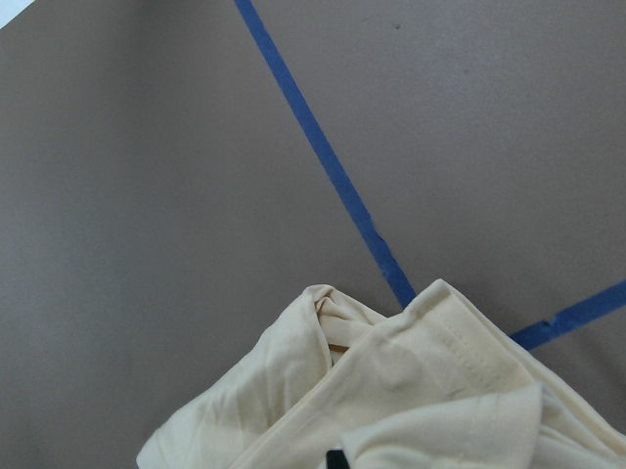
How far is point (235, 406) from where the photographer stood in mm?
235

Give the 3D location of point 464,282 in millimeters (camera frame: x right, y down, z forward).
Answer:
(77, 26, 233)

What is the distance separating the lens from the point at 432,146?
0.821ft

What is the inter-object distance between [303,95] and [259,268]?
11.1 cm

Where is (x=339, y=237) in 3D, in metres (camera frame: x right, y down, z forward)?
(0.015, 0.003, 0.259)

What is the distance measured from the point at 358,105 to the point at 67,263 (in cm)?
22.9

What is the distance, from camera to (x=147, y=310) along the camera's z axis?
29.1cm

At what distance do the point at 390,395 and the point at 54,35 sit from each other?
37.2cm

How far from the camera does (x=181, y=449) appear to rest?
23.7cm

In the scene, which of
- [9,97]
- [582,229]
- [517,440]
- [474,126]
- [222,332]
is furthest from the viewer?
[9,97]

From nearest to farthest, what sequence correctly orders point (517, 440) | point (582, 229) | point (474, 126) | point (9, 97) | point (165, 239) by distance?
point (517, 440) → point (582, 229) → point (474, 126) → point (165, 239) → point (9, 97)

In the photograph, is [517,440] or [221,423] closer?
[517,440]

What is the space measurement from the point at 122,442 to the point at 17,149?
0.785 feet

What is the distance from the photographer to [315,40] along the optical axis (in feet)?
0.938

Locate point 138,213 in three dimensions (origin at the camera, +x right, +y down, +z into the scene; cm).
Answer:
(-11.9, -1.3, 30.7)

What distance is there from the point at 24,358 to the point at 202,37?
257 mm

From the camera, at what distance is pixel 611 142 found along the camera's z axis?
0.725 ft

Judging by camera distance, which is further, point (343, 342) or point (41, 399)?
point (41, 399)

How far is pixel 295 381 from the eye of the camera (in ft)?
0.761

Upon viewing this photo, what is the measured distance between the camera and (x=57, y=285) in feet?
1.043

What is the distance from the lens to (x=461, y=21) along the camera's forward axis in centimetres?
25.7

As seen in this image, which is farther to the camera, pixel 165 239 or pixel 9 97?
pixel 9 97

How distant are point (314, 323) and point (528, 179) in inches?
5.20
